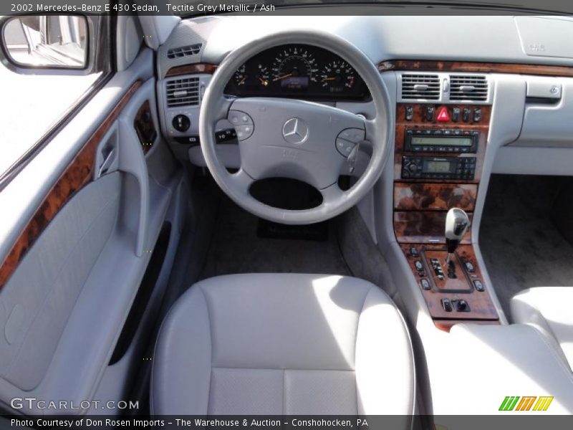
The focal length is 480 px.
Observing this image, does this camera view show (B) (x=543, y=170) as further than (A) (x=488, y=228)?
No

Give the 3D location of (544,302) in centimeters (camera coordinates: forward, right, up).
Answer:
(143, 77, -26)

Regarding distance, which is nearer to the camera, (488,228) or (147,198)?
(147,198)

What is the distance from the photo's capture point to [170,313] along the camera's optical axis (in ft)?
4.50

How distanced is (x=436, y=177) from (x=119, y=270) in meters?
1.19

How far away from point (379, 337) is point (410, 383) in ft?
0.51

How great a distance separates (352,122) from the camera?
1396 mm

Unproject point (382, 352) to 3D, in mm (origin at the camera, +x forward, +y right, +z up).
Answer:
(1279, 256, -365)

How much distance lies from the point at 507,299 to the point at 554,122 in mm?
785

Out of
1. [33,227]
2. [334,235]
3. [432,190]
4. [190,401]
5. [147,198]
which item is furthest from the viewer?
[334,235]

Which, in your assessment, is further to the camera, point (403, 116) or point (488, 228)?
point (488, 228)

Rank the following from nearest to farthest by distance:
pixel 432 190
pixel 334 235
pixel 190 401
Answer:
1. pixel 190 401
2. pixel 432 190
3. pixel 334 235

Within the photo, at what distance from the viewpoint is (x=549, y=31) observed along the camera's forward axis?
185 cm

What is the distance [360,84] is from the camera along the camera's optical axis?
1700mm

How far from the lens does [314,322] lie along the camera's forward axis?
139cm

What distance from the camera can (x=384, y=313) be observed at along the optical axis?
54.0 inches

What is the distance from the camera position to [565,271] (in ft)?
7.71

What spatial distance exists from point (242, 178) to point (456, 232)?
697 millimetres

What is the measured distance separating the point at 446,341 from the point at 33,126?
127cm

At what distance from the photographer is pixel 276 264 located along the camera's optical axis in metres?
2.37

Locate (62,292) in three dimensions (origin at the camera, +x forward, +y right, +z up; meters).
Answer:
(1.13, -0.53, -0.18)

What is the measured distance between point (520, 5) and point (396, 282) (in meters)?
1.25

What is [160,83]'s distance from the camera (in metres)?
1.79
